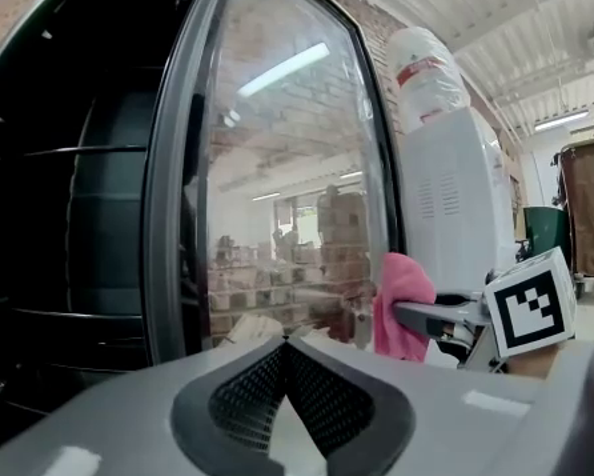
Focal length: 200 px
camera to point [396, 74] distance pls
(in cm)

62.5

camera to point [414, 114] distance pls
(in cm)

59.7

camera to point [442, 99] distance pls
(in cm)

50.1

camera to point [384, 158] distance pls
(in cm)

34.7

